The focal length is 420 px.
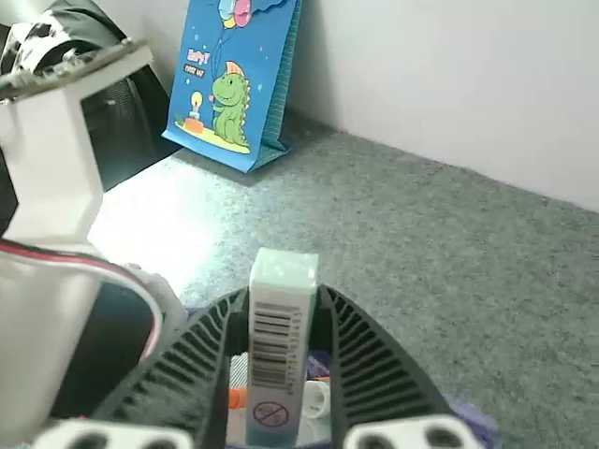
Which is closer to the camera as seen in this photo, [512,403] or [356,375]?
[356,375]

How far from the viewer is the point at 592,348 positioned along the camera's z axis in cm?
29.8

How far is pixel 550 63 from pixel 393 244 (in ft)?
0.65

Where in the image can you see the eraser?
(282, 282)

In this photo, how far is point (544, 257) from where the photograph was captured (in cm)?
35.7

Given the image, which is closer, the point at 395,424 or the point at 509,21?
the point at 395,424

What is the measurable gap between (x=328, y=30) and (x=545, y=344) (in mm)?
382

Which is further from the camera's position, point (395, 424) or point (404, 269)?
point (404, 269)

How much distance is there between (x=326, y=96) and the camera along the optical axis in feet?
1.81

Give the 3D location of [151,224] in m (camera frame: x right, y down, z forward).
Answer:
(-0.170, 0.006, 0.508)

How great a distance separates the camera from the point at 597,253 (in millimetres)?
348

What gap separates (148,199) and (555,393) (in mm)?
468

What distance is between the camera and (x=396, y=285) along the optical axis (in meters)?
0.37

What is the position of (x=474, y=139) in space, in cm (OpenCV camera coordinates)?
(18.6, -8.3, 44.1)

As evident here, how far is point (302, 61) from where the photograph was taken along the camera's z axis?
536 mm

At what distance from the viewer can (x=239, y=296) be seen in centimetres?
12.5

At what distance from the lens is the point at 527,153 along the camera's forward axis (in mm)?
413

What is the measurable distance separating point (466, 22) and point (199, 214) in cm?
33.4
